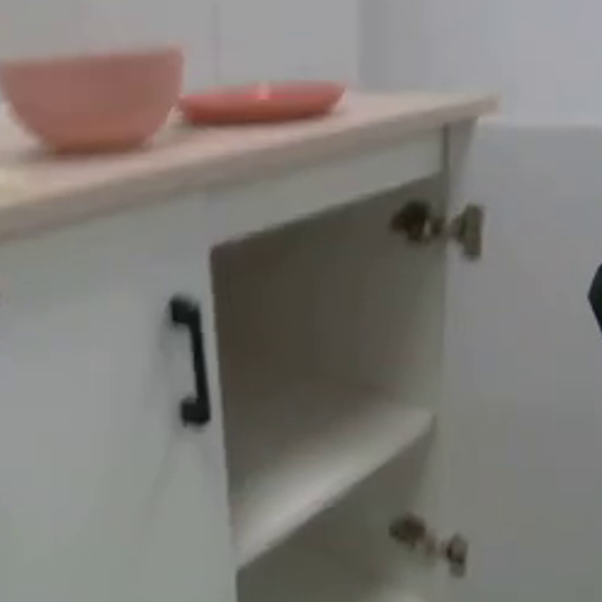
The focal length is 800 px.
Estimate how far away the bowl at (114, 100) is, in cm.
60.0
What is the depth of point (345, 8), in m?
1.596
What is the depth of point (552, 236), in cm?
82.0
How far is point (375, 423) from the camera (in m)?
0.945
